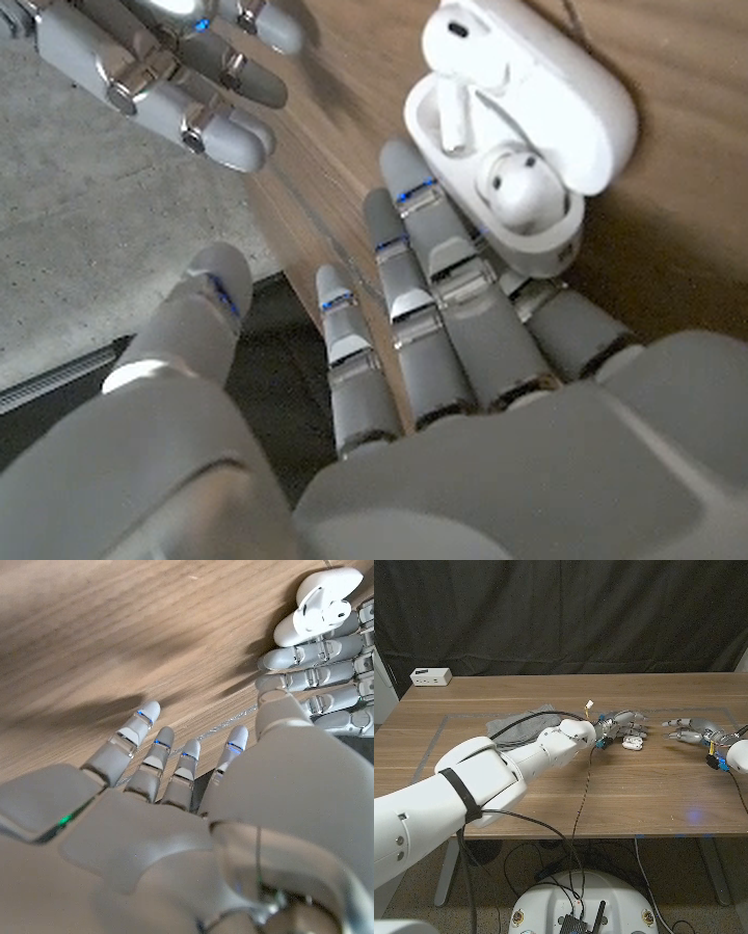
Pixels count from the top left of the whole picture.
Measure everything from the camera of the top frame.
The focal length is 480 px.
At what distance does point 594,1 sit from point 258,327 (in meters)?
0.65

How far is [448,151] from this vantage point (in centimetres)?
13.7

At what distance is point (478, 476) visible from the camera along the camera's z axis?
2.45 inches

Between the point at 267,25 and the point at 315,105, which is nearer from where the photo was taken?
the point at 267,25

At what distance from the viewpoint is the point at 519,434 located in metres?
0.07

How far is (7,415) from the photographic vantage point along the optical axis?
2.159 feet

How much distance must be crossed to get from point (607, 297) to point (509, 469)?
0.09 m

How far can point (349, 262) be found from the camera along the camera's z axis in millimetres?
377

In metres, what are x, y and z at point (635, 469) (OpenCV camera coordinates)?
(0.031, 0.021, 0.058)

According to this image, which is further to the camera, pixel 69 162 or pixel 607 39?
pixel 69 162

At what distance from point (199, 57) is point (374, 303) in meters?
0.19

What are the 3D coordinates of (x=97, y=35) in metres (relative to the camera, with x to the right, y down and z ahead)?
(-0.110, -0.089, 0.195)

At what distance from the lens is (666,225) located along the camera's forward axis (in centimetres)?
11.2

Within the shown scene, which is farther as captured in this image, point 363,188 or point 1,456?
point 1,456

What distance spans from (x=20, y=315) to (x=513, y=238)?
2.541ft

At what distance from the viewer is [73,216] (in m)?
0.65

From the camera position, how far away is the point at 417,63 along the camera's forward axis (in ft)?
0.58
